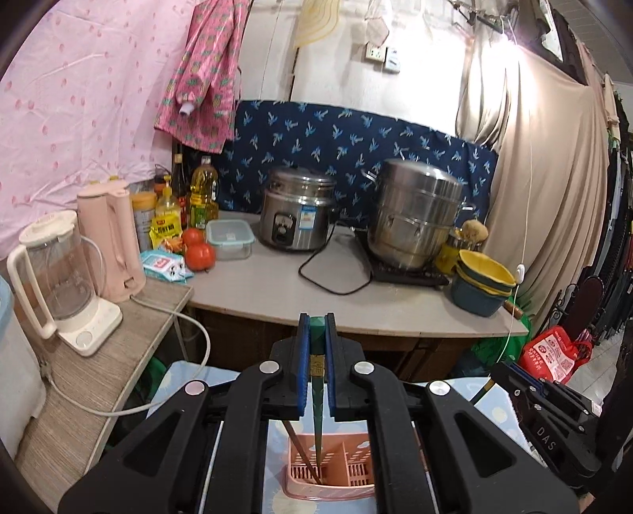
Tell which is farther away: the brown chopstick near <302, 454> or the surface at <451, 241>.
The surface at <451, 241>.
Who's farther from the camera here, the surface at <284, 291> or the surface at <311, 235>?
The surface at <311, 235> lies farther out.
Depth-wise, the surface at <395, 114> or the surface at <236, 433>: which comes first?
It looks like the surface at <236, 433> is nearer.
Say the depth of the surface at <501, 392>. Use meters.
Estimated at 0.391 metres.
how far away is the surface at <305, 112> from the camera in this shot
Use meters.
Around 0.839 metres.
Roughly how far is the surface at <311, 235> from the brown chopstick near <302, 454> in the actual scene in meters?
Just about 0.653 metres.
